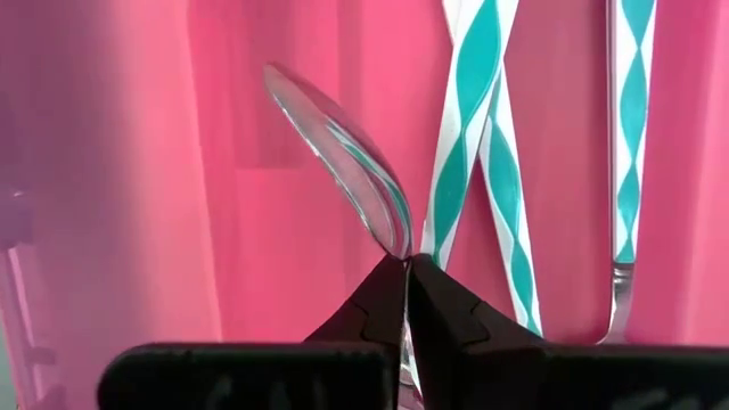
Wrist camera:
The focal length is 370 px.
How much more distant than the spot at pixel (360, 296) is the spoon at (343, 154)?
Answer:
2.1 centimeters
